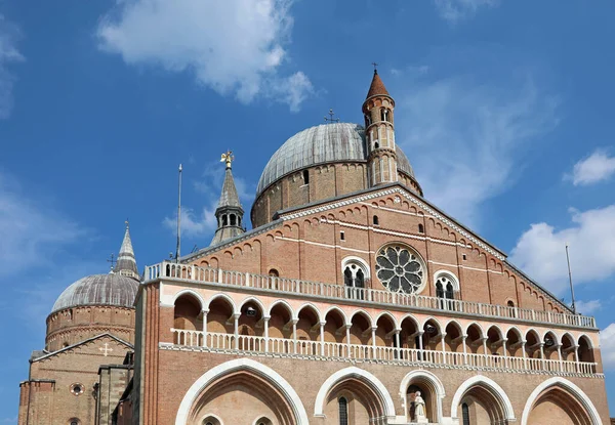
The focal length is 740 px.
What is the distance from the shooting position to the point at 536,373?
1457 inches

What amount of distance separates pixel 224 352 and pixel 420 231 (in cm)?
1362

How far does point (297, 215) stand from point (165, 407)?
37.2ft

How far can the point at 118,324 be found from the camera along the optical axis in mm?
55875

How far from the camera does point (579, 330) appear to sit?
39.4 metres

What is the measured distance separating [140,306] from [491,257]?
19.3m

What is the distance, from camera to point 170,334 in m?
29.2

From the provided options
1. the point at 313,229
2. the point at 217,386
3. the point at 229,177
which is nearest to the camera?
the point at 217,386

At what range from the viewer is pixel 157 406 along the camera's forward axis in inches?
1097

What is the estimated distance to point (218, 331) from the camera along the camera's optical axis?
103ft

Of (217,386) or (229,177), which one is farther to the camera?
(229,177)

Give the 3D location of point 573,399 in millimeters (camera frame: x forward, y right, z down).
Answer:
(37781, 13650, 9626)

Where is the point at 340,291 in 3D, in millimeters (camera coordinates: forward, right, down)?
(33969, 1537, 3642)

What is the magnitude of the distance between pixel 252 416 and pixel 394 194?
14277 millimetres

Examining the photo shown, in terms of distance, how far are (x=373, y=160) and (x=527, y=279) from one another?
1074 centimetres

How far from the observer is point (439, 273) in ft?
125

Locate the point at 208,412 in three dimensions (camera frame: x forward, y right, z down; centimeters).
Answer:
(2977, -400, 808)

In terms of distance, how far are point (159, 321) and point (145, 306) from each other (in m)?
0.98

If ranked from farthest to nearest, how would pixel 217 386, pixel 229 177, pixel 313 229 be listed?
pixel 229 177
pixel 313 229
pixel 217 386

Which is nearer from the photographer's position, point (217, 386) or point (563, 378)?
point (217, 386)

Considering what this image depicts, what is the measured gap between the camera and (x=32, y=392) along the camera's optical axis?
154 feet

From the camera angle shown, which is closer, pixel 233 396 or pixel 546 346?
pixel 233 396

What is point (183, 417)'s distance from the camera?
2825 centimetres
